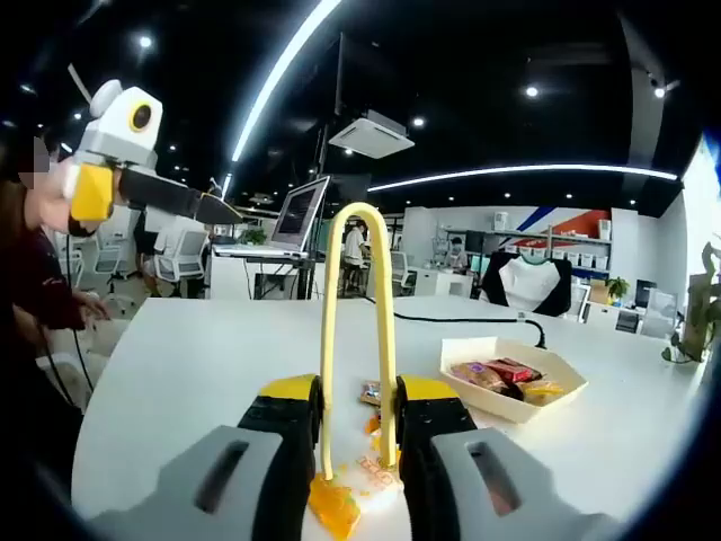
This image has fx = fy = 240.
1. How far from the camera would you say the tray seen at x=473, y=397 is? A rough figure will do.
Close to 18 centimeters.
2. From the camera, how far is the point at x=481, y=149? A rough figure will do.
That's 308 centimeters.
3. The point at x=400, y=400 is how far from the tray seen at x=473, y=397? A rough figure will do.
Best guess: 15 centimeters.
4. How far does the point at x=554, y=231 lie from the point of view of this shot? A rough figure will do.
Estimated at 355 centimeters.
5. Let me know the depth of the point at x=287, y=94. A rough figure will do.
Roughly 232 centimeters.
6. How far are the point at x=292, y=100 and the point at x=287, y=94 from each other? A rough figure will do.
~15 centimeters
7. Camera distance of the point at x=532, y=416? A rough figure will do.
I'd estimate 13 centimeters.
